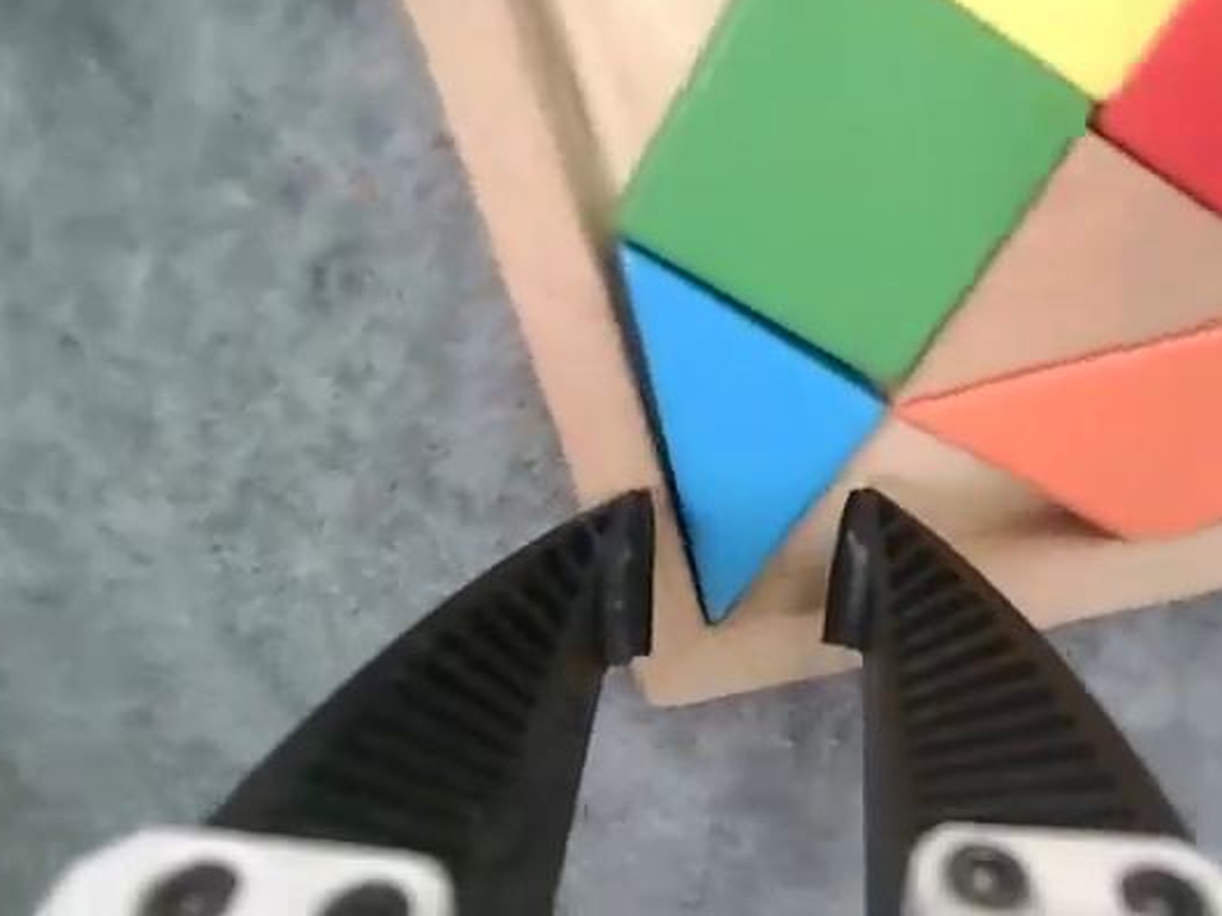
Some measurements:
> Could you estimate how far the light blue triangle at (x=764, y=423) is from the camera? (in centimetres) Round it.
12 cm
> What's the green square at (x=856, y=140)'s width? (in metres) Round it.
0.04 m
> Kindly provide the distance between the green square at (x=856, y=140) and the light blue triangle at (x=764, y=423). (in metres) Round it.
0.03 m
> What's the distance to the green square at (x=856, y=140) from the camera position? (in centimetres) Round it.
10 cm
